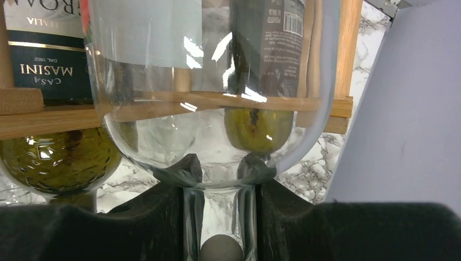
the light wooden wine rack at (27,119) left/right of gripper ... left
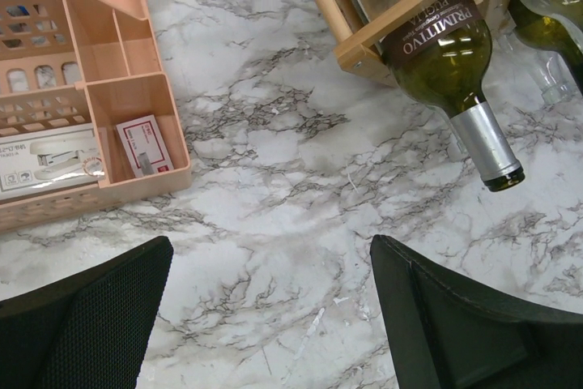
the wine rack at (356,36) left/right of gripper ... right
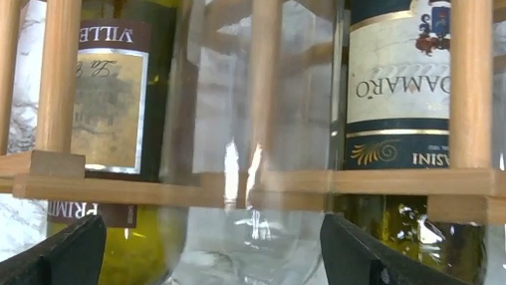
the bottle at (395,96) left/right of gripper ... right
